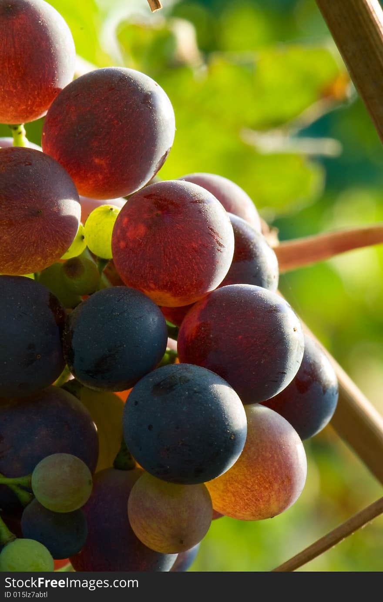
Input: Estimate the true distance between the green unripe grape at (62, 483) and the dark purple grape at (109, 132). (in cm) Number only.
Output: 4.7
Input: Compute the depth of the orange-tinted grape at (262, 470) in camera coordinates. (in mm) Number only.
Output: 133
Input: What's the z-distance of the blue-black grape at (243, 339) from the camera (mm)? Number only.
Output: 129
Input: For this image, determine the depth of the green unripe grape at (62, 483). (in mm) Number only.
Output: 123
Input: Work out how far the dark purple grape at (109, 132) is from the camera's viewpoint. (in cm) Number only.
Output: 13.4
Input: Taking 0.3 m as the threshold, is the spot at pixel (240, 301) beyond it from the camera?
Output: no
